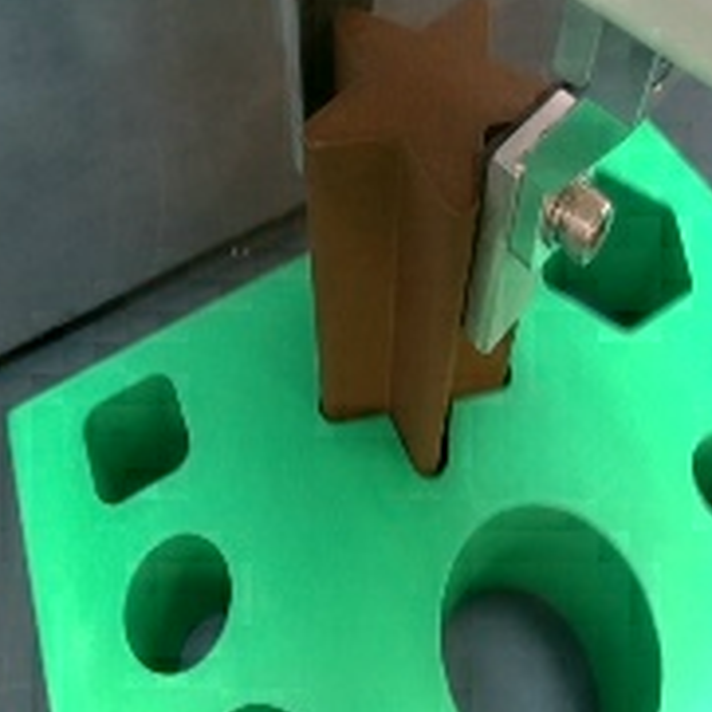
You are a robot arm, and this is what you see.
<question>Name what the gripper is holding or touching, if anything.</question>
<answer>A brown star-shaped peg</answer>
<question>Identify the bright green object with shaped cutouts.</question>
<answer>A shape-sorting board</answer>
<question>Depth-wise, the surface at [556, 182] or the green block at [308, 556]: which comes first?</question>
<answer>surface at [556, 182]</answer>
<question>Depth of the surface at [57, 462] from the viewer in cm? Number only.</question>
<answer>17.2</answer>
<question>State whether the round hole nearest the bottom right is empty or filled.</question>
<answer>The large round hole is empty.</answer>
